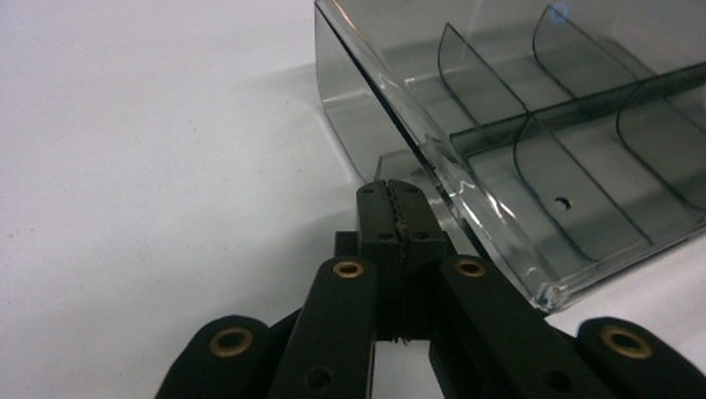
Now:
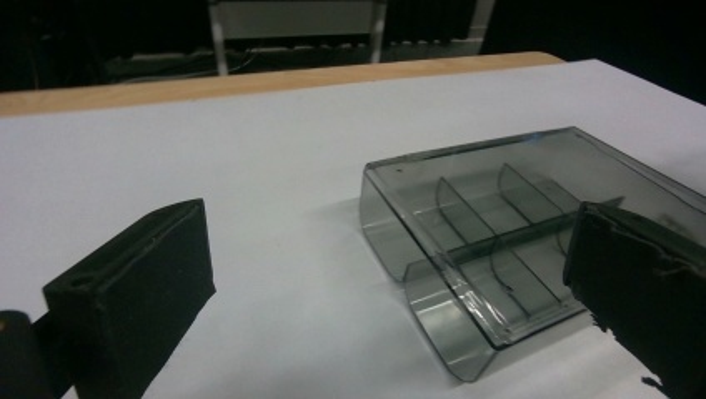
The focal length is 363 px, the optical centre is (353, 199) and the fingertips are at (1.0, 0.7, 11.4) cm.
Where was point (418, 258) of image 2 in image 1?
[398, 148]
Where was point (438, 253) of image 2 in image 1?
[433, 139]
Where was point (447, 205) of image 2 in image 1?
[453, 70]
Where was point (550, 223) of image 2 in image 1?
[611, 97]
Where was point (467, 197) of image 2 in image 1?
[485, 57]
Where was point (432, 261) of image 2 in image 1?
[419, 154]
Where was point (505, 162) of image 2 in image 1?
[548, 5]
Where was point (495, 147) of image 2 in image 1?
out of view
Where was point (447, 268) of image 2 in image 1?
[444, 164]
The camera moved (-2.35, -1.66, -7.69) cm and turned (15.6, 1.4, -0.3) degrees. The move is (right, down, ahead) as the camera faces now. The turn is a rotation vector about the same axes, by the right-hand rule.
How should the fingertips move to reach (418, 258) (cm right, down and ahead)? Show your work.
In image 1: (398, 148)
Lens distortion: small
Corrected for the turn = (398, 148) rotated by (-15.6, -1.4, 0.3) degrees = (389, 248)
Disparity in x = 389 - 418 = -29 px
Pixels from centre = 389 - 353 = 36 px
Depth = (focal length * move right - pixels from centre * move ahead) / disparity = (363 * (-2.35) - 36 * (-7.69)) / (-29) = (-853.05 - (-276.84)) / (-29) = -576.21 / (-29) = 19.9 cm
Right of the camera = (x - centre x) * depth / focal length = (418 - 353) * 19.9 / 363 = 3.6 cm
Down from the camera = (y - centre y) * depth / focal length = (258 - 199) * 19.9 / 363 = 3.2 cm
From the fingertips = (right, down, depth) - fingertips = (3.6, 3.2, 19.9) - (1.0, 0.7, 11.4) = (2.6, 2.5, 8.5) cm
Between the fingers? no
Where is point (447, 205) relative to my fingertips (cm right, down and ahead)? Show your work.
In image 1: (453, 70)
Lens distortion: small
Corrected for the turn = (453, 70) rotated by (-15.6, -1.4, 0.3) degrees = (439, 175)
Disparity in y = 175 - 205 = -30 px
Pixels from centre = 175 - 199 = -24 px
Depth = (focal length * move down - pixels from centre * move ahead) / disparity = (363 * (-1.66) - (-24) * (-7.69)) / (-30) = (-602.58 - 184.56) / (-30) = -787.14 / (-30) = 26.2 cm
Right of the camera = (x - centre x) * depth / focal length = (447 - 353) * 26.2 / 363 = 6.8 cm
Down from the camera = (y - centre y) * depth / focal length = (205 - 199) * 26.2 / 363 = 0.4 cm
From the fingertips = (right, down, depth) - fingertips = (6.8, 0.4, 26.2) - (1.0, 0.7, 11.4) = (5.8, -0.3, 14.8) cm
Between the fingers? no
